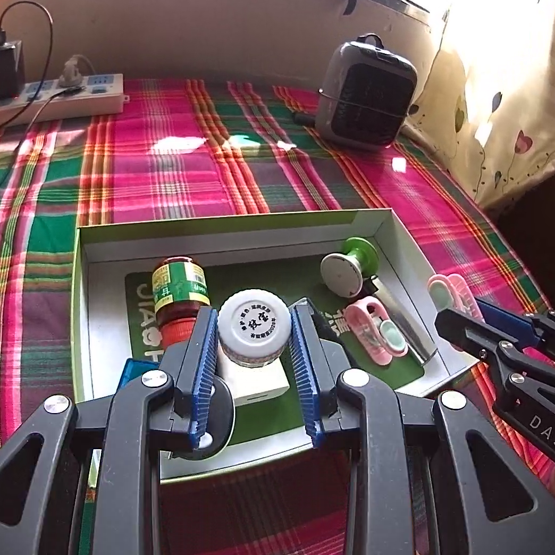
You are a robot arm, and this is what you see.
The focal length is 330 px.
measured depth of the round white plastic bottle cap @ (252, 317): 0.114 m
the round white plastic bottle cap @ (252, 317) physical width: 0.025 m
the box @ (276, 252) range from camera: 0.241 m
